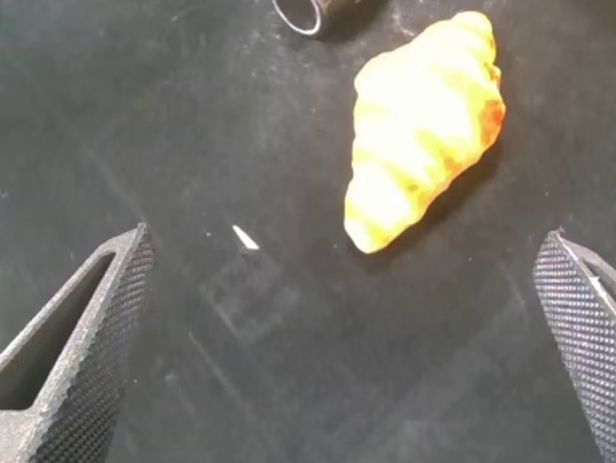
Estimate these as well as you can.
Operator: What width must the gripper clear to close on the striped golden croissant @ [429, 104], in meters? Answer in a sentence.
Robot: It measures about 0.080 m.
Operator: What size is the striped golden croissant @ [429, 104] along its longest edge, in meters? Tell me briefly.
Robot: Best guess, 0.118 m.
